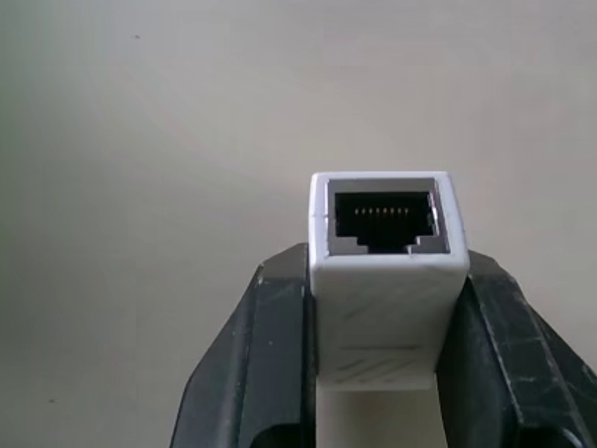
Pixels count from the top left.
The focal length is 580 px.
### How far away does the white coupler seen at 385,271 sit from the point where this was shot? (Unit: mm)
Approximately 75 mm.

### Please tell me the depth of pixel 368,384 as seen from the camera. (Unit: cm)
Approximately 8.9 cm.

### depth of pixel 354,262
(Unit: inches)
Approximately 2.9 in.

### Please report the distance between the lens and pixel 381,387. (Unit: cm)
Approximately 8.9 cm.

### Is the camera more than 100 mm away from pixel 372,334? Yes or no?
No.

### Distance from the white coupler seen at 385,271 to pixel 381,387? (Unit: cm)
Approximately 2.4 cm.

